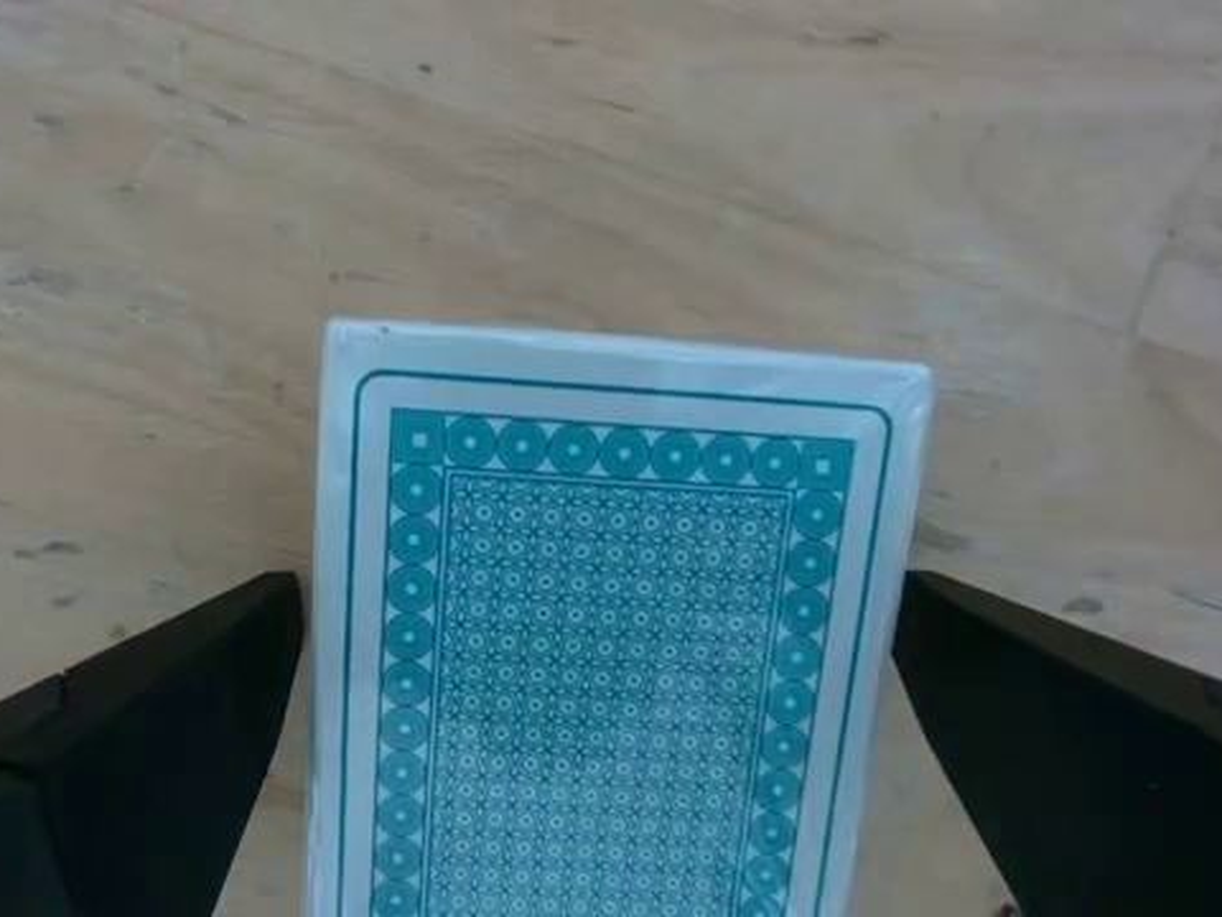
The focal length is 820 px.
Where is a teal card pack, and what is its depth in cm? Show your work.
Position in the image: (617, 505)
Edge pixels: (317, 618), (884, 648)
Size in pixels = √((884 - 317)² + (648 - 618)²) = 568 px
Real size ≈ 6.8 cm
Distance from the camera = focal length × real size / size in pixels = 820 × 6.8 / 568 = 9.8 cm
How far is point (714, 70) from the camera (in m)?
0.100
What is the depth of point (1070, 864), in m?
0.076
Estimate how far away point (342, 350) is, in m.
0.089
